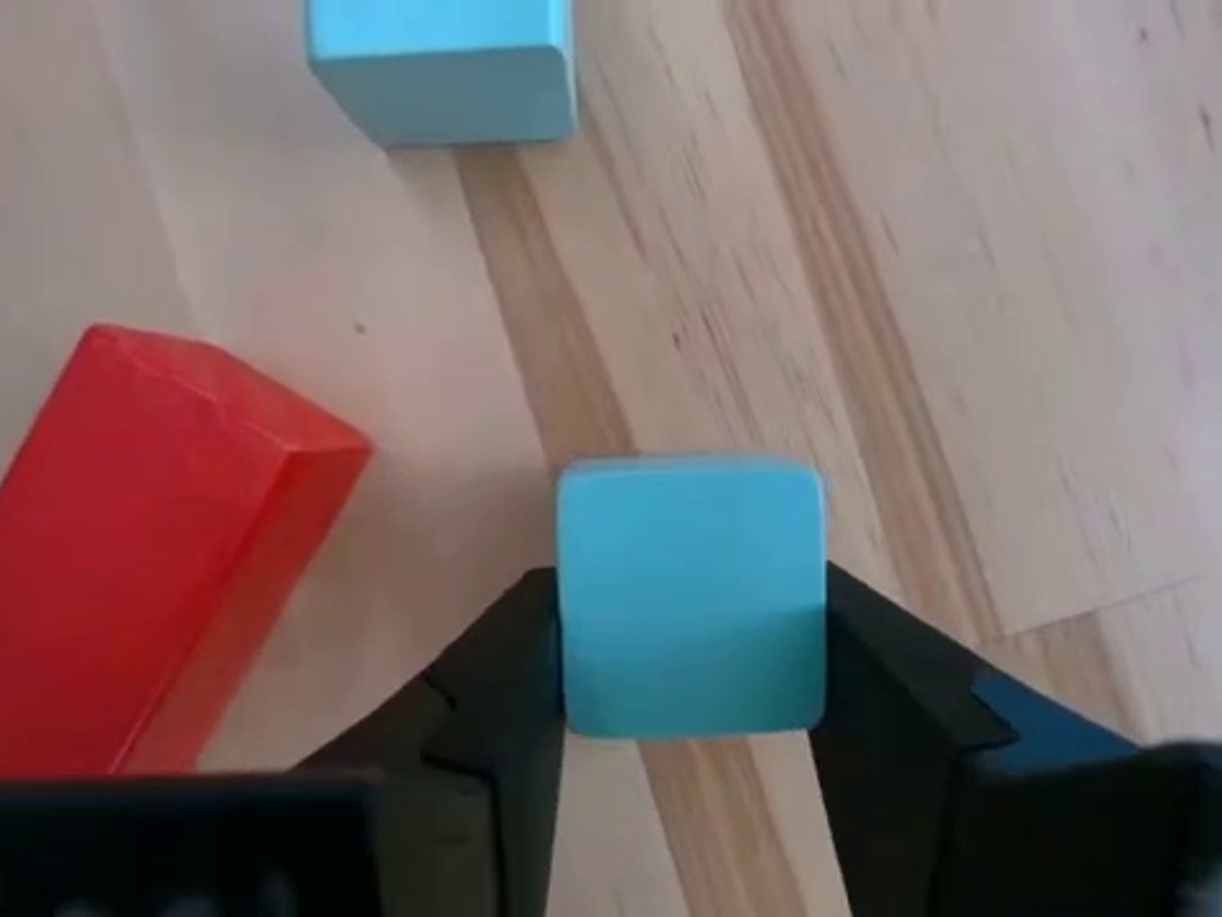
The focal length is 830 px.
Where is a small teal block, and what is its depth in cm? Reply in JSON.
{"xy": [693, 533], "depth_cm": 9.2}
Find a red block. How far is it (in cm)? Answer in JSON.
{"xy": [184, 469], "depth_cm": 9.3}
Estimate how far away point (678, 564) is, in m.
0.092
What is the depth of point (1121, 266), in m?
0.121
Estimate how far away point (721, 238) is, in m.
0.121
